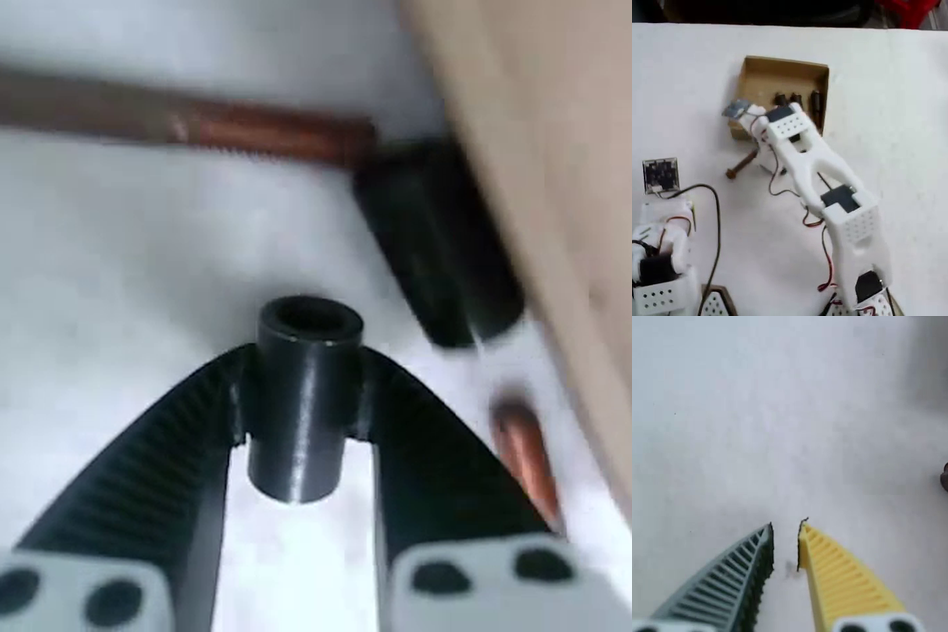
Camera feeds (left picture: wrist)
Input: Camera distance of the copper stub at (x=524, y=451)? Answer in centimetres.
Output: 14.4 cm
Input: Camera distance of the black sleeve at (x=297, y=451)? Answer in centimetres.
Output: 12.1 cm
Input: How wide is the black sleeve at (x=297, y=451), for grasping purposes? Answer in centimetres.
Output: 2.6 cm
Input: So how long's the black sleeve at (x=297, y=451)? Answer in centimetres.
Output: 4.1 cm
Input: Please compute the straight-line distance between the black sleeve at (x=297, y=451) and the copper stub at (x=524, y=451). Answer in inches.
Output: 2.2 in
